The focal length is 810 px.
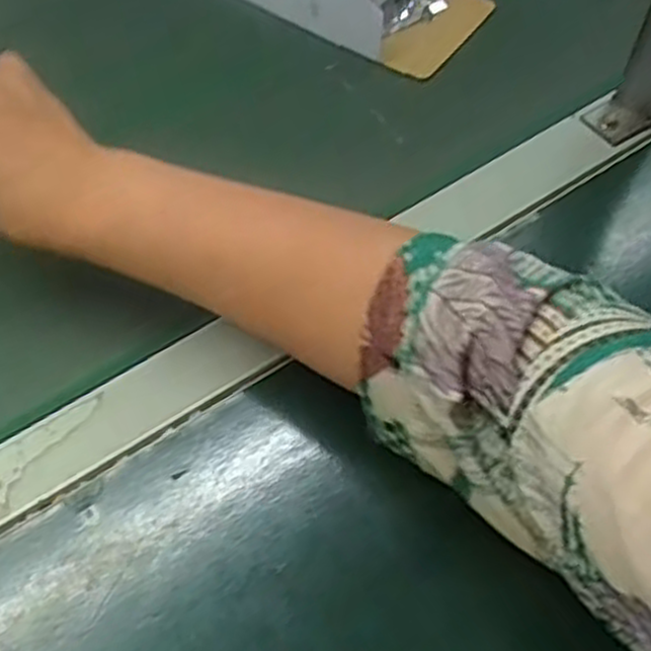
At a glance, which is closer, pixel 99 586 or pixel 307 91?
pixel 99 586

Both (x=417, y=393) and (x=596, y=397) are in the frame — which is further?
(x=417, y=393)

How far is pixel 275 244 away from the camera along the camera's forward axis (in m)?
0.356

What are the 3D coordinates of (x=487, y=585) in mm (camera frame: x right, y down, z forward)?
(70, 114, 365)

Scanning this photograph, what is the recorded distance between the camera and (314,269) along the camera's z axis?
0.349m

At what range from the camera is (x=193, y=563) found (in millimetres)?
367

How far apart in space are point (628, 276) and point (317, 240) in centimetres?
20.2

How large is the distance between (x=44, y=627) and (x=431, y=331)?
21.2 centimetres

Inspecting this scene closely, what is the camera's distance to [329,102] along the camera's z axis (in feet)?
1.701

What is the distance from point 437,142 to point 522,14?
4.40 inches

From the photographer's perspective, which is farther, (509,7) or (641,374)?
(509,7)

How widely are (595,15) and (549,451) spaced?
1.114 ft

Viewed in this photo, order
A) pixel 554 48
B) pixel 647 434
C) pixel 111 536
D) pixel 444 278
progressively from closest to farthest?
1. pixel 647 434
2. pixel 444 278
3. pixel 111 536
4. pixel 554 48

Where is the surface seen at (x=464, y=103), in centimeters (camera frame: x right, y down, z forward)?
(8.4, -13.6, 49.9)

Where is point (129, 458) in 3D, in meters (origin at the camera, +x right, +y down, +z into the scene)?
(-0.096, 0.064, 0.390)

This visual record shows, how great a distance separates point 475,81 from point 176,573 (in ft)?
1.104

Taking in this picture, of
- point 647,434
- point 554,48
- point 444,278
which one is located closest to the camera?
point 647,434

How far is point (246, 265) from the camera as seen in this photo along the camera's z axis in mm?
360

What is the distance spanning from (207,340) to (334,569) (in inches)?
4.97

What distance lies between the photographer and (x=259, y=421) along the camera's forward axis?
0.403m

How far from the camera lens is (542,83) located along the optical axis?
0.496 metres

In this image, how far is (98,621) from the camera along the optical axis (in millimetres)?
353

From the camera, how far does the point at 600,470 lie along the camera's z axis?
276 mm
